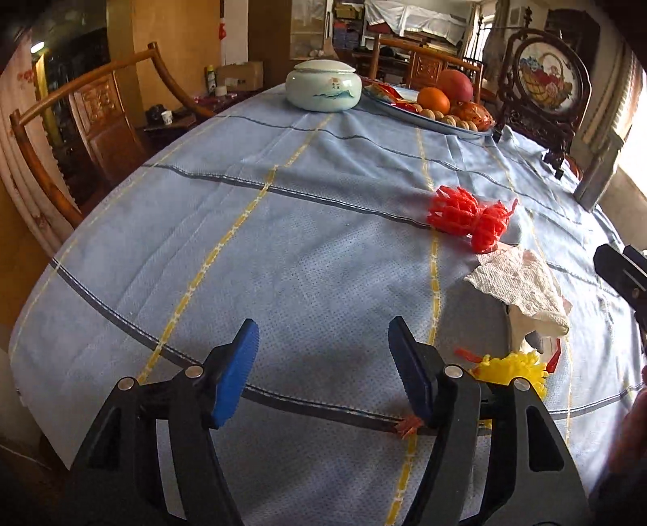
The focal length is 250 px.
The pale blue woven tablecloth at (x=251, y=259) lies at roughly 166 millimetres from the camera.
Of point (x=442, y=125) and the crumpled white embossed paper towel at (x=522, y=287), the camera is farther from point (x=442, y=125).
The range from the camera to point (x=228, y=302) is 143 millimetres.
For point (x=497, y=179) versus point (x=387, y=111), closer to the camera is point (x=497, y=179).
The camera sees point (x=369, y=454) at a depth of 92 millimetres.
